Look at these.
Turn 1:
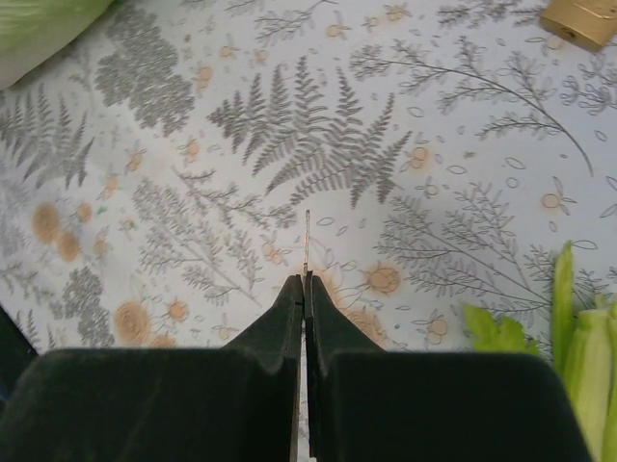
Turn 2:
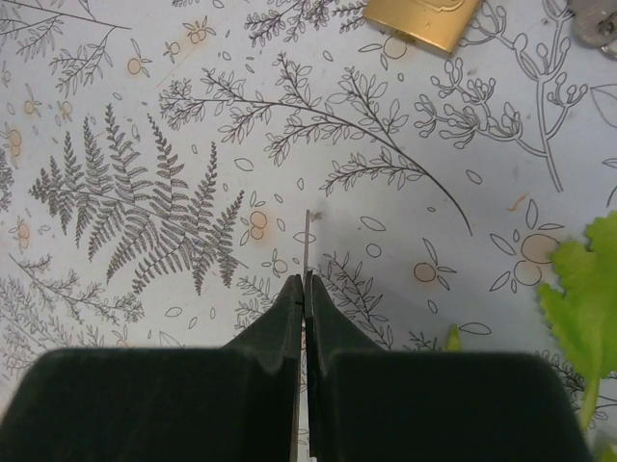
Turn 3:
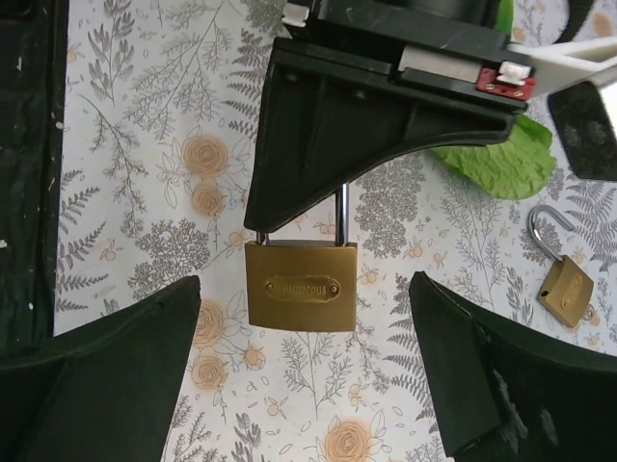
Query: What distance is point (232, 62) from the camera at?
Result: approx. 361 mm
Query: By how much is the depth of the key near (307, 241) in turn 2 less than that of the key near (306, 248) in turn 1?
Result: 94 mm
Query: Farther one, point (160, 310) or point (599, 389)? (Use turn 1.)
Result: point (160, 310)
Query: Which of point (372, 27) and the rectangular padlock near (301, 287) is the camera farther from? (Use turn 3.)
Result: the rectangular padlock near (301, 287)
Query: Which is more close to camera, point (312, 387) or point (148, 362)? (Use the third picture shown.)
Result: point (148, 362)
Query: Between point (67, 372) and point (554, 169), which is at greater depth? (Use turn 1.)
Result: point (554, 169)
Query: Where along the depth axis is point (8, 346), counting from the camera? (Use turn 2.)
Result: approx. 271 mm
